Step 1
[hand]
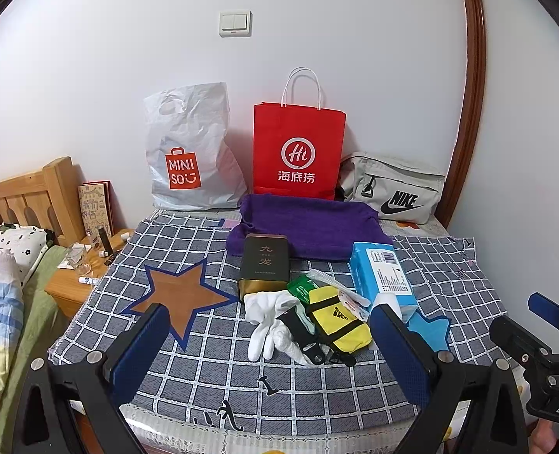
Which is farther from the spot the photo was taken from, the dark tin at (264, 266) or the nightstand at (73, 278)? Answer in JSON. {"result": "nightstand"}
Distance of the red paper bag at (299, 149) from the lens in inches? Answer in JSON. {"result_in": 22.9}
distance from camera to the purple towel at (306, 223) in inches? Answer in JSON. {"result_in": 23.4}
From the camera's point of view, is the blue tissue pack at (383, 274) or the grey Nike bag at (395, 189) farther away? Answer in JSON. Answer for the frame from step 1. {"result": "grey Nike bag"}
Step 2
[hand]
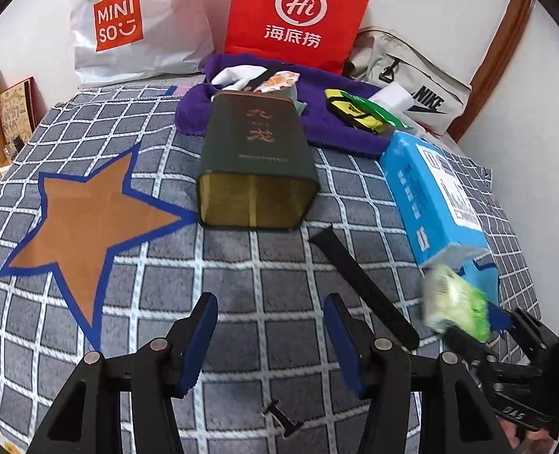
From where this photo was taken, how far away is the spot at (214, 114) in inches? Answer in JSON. {"result_in": 6.7}
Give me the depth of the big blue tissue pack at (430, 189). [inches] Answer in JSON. {"result_in": 8.0}
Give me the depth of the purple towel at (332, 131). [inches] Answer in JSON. {"result_in": 9.9}
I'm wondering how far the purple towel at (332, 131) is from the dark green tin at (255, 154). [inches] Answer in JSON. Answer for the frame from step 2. {"result_in": 5.6}
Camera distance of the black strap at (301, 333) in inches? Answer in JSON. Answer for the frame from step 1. {"result_in": 12.2}
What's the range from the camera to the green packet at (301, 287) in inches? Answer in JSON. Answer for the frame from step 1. {"result_in": 13.6}
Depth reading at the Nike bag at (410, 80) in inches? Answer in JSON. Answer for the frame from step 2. {"result_in": 14.7}
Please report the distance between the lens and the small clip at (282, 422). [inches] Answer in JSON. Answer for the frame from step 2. {"result_in": 4.5}
